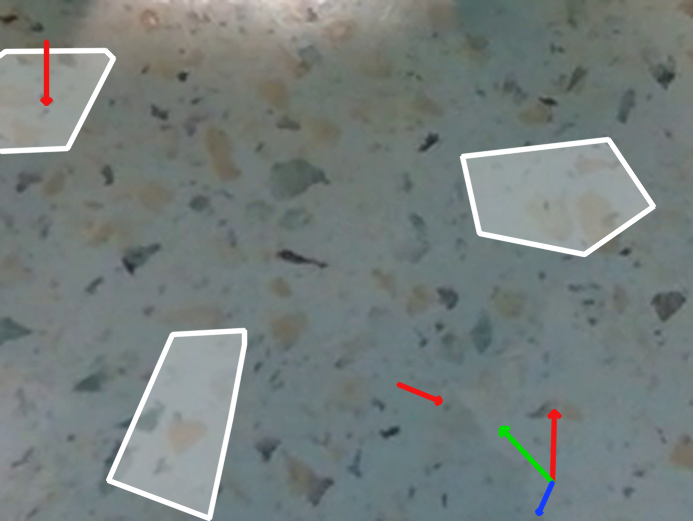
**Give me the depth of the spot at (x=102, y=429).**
Somewhere near 7.4 cm.

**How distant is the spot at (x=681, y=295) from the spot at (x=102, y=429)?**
Approximately 4.8 cm.

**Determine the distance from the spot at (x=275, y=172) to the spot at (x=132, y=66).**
~1.6 cm

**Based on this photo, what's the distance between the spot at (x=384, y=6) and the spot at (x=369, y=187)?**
It comes to 1.8 cm.

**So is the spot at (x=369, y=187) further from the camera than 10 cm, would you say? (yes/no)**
No.

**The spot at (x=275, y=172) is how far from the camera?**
Estimated at 8.3 cm.

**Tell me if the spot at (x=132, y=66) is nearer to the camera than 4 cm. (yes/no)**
No.

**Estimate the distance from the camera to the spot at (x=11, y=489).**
I'd estimate 7.1 cm.

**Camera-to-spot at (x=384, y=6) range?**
It's about 9.0 cm away.

